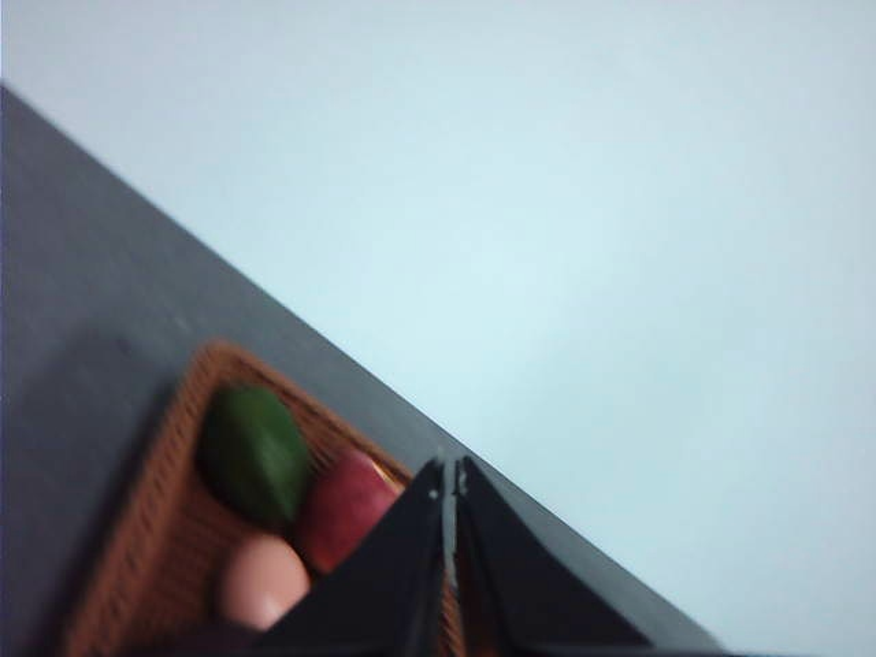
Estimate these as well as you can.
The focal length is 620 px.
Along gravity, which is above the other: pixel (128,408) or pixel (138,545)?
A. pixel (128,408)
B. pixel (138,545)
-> B.
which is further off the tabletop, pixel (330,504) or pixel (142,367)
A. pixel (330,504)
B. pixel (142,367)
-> A.
